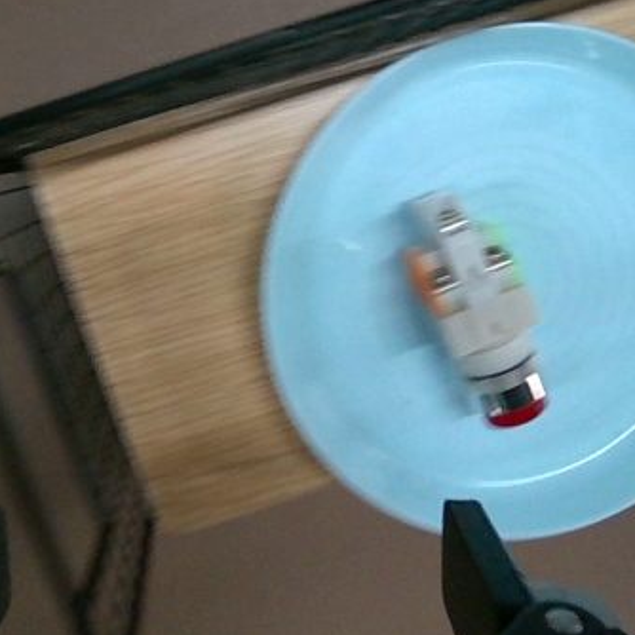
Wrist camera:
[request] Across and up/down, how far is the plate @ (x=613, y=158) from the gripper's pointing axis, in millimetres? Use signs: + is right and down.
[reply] 132, -83
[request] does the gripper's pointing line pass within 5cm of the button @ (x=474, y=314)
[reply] Nope.
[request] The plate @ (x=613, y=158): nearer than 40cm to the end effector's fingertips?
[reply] Yep.
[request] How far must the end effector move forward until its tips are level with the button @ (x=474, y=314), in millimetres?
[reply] 88
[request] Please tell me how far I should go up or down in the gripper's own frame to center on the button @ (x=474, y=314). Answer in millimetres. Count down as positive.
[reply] -30
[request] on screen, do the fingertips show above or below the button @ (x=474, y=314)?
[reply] Below.
